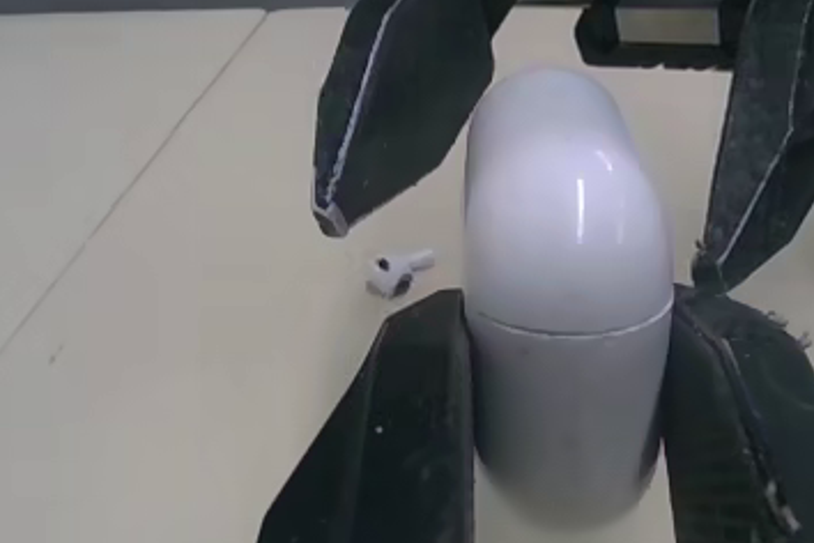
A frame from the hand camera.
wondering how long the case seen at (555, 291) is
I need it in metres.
Around 0.048m
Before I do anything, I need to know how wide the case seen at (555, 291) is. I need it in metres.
Around 0.019m
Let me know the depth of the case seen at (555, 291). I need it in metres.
Around 0.080m
